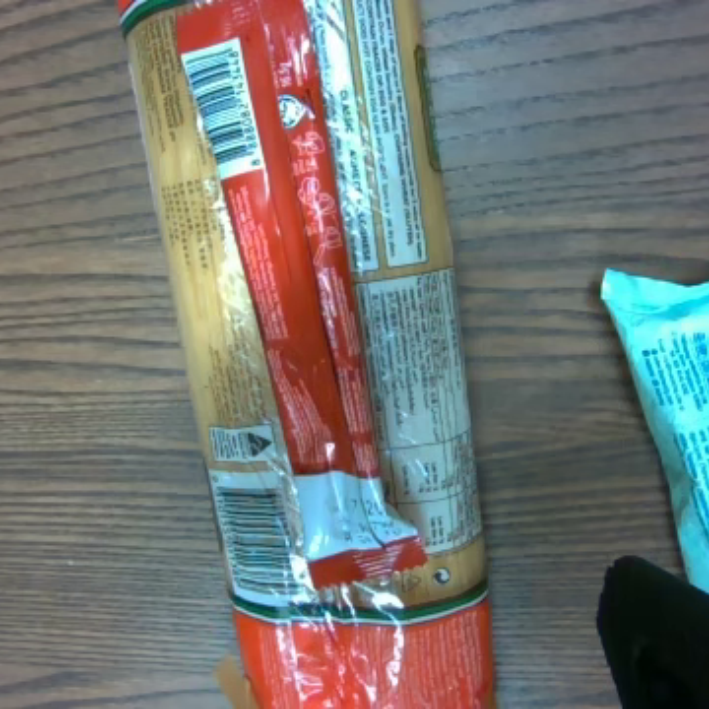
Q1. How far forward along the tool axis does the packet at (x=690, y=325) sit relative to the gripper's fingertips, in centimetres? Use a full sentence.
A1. Projected onto the approach axis, the distance from the fingertips to the packet at (x=690, y=325) comes to 8.7 cm.

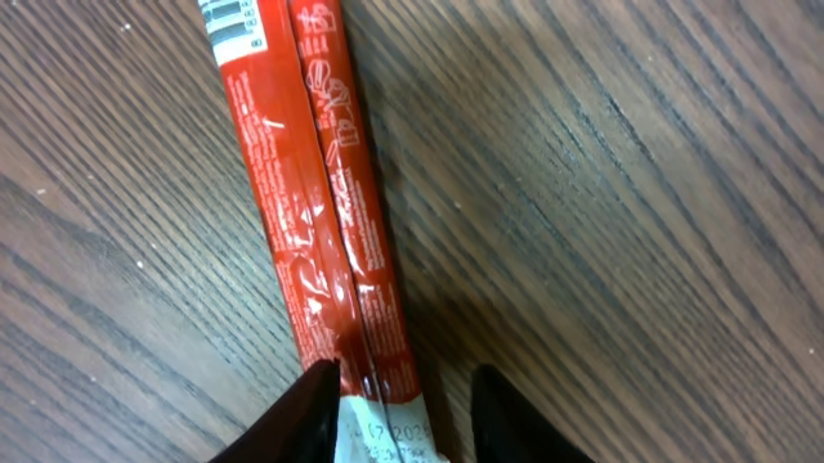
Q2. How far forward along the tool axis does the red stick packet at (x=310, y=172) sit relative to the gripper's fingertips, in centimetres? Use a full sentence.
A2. Projected onto the approach axis, the distance from the fingertips to the red stick packet comes to 1.3 cm.

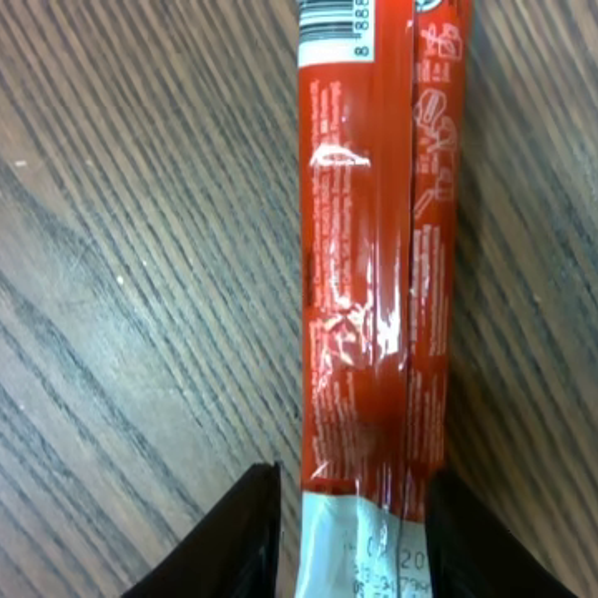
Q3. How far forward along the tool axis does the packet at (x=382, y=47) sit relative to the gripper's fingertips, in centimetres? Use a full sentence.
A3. Projected onto the approach axis, the distance from the fingertips to the packet comes to 2.5 cm.

